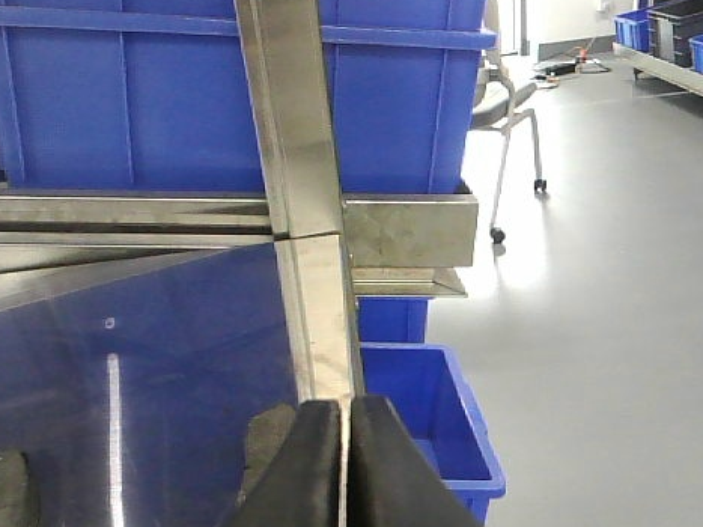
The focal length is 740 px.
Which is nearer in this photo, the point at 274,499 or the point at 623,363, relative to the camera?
the point at 274,499

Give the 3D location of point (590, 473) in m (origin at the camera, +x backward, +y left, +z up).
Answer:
(-1.604, -0.508, -0.447)

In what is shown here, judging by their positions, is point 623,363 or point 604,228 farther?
point 604,228

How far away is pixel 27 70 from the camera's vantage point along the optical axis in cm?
68.1

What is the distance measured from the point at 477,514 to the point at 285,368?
65.9 centimetres

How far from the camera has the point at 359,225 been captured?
74.0 cm

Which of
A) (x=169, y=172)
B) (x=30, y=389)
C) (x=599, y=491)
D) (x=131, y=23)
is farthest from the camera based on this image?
(x=599, y=491)

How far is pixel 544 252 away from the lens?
263.6 cm

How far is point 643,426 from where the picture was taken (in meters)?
1.73

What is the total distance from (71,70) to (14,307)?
0.24 metres

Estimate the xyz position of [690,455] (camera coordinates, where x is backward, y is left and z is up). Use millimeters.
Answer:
(-1632, -729, -414)

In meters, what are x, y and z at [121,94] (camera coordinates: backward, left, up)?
(-0.696, 0.213, 0.157)

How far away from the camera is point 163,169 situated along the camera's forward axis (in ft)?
2.38

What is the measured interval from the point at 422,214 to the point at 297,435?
64.7cm

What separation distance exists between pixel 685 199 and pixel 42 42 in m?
2.74

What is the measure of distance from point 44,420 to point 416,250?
16.47 inches

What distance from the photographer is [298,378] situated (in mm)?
458

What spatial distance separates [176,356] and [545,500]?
123.5 centimetres

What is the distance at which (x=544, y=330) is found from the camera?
216.1 centimetres

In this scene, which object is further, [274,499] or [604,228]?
[604,228]

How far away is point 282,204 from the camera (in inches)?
26.33

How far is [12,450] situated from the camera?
1.288ft

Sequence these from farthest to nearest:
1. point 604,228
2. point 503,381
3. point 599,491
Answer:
point 604,228, point 503,381, point 599,491
